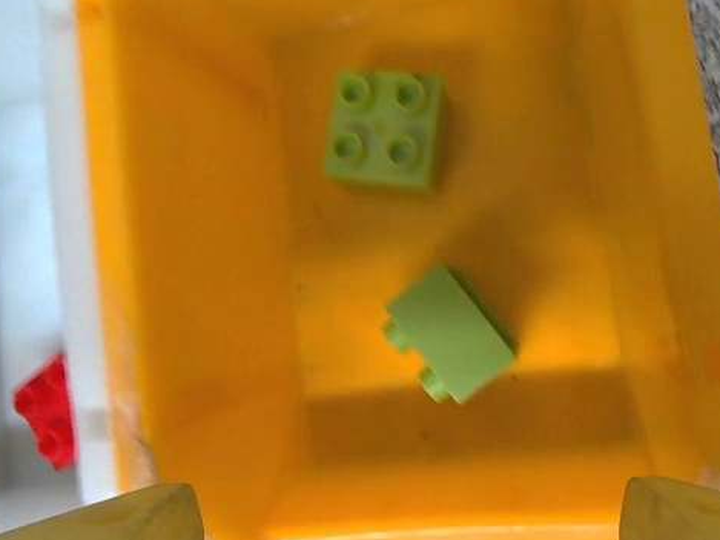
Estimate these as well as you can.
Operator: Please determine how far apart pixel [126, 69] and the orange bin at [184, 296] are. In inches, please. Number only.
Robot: 2
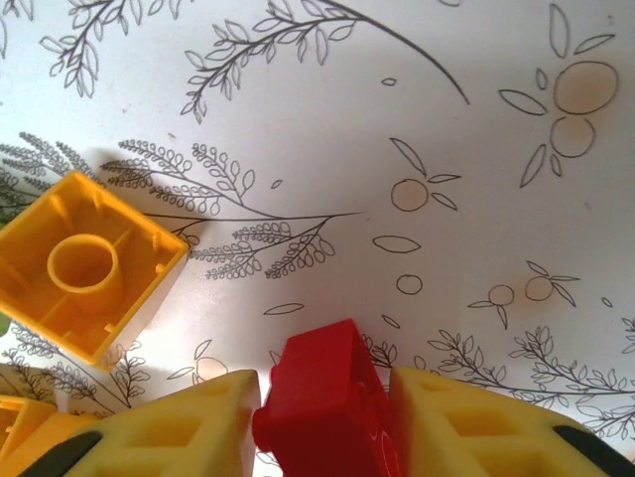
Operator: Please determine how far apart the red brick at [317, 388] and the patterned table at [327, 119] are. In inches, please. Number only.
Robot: 2
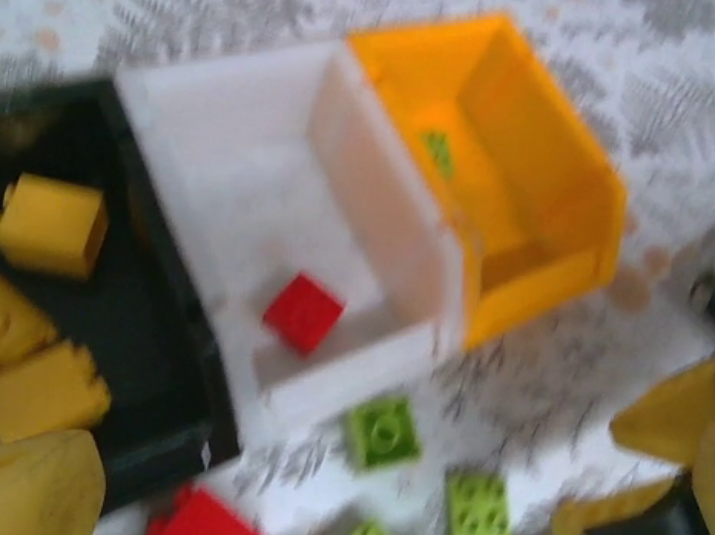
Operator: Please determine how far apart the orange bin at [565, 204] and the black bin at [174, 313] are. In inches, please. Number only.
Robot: 9
